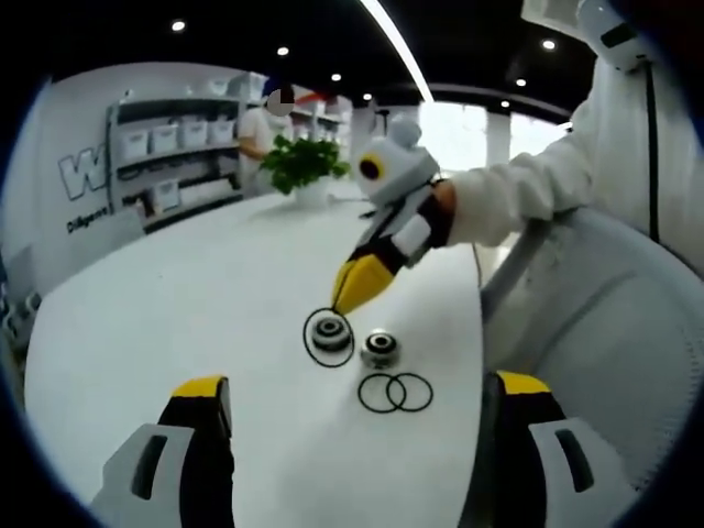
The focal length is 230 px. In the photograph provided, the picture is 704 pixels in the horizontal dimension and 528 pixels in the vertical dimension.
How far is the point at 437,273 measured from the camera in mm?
395

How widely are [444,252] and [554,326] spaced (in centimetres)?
32.2

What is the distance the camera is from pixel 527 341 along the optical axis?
0.216m

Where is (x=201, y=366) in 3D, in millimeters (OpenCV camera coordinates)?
(-171, 108, 199)

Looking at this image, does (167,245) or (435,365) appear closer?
(435,365)

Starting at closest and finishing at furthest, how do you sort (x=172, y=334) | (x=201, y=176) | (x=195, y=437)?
(x=195, y=437)
(x=172, y=334)
(x=201, y=176)

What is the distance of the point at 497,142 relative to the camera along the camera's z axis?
11.692 ft

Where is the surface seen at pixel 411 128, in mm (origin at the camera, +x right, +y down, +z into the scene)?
(53, -136, 192)

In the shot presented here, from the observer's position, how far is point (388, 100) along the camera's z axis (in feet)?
13.194

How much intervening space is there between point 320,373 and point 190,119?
2.873 meters

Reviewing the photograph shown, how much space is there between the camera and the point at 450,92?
3472mm

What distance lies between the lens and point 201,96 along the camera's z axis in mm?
1373

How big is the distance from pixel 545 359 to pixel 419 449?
0.154 metres

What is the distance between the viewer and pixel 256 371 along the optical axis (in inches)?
8.11

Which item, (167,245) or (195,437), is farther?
(167,245)

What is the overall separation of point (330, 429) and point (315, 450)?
0.076 ft

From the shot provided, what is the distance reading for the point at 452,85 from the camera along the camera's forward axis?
3.095 meters

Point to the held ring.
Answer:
[309,338]
